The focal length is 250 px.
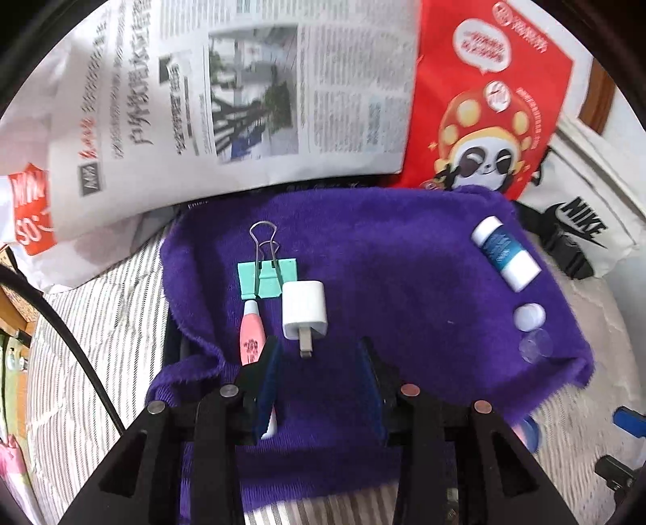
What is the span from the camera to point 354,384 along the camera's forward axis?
0.472 ft

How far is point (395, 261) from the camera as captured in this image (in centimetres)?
20.1

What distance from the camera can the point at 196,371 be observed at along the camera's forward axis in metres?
0.118

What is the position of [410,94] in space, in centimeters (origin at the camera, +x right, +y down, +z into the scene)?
(7.4, -14.8, 14.7)

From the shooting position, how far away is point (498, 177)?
22.1 cm

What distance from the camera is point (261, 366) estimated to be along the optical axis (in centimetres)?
9.3

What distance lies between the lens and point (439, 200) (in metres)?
0.216

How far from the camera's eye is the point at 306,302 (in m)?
0.147

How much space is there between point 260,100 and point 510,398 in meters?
0.285

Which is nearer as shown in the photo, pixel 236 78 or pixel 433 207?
pixel 236 78

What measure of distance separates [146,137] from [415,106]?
0.663ft

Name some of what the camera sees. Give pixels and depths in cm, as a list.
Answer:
- purple towel [383,258]: 20.2 cm
- white charger plug [305,312]: 14.4 cm
- small white plug [529,317]: 15.3 cm
- blue-and-white bottle [506,258]: 18.2 cm
- pink tube [251,337]: 14.7 cm
- newspaper [243,101]: 13.0 cm

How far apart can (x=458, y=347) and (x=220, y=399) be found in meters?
0.163

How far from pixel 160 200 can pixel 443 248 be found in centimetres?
23.3

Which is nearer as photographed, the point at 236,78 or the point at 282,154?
the point at 236,78

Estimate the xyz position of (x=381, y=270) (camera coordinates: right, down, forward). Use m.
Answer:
(0.051, -0.008, 0.195)

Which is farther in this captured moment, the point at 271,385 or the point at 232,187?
the point at 232,187

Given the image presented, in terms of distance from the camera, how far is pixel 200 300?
0.149m
